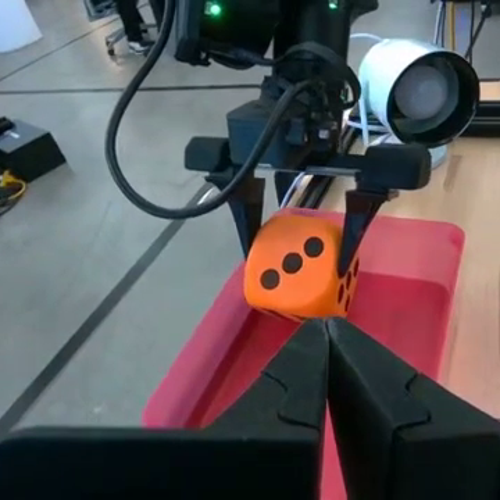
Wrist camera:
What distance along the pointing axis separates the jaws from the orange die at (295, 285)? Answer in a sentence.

The forward distance from the fingertips along the gripper's pointing direction to the orange die at (295, 285) is 22.5 cm.

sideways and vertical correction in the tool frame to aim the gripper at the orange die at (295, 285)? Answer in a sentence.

The sideways and vertical offset from the gripper's axis to the orange die at (295, 285) is 0.3 cm to the left and 8.7 cm down.

